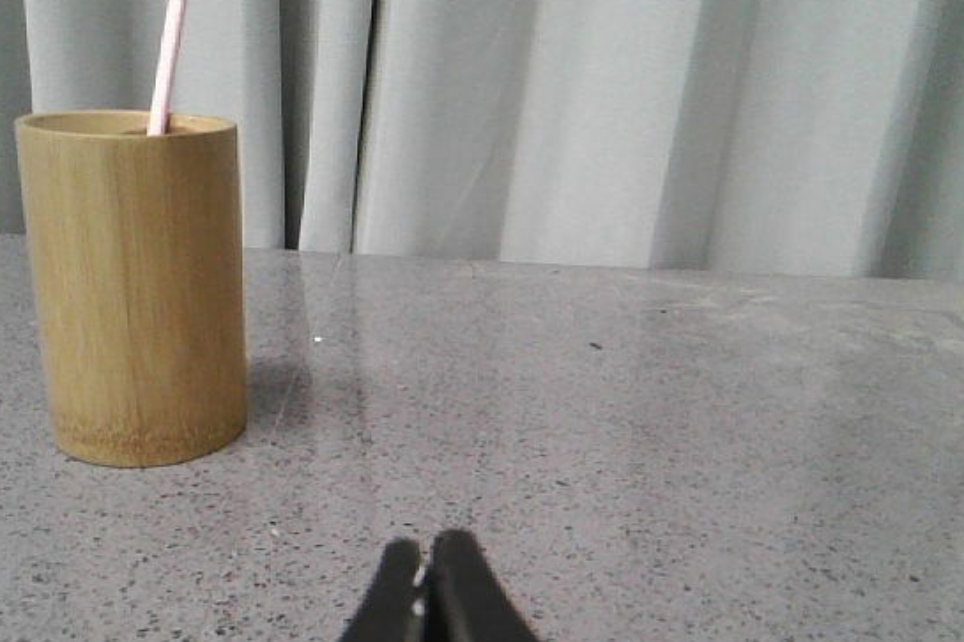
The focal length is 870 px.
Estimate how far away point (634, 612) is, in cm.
27.9
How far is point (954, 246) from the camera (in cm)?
70.1
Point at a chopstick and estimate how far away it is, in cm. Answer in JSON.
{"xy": [172, 45], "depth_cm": 34.8}
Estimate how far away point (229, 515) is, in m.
0.317
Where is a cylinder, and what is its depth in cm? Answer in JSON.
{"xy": [135, 287], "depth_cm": 31.7}
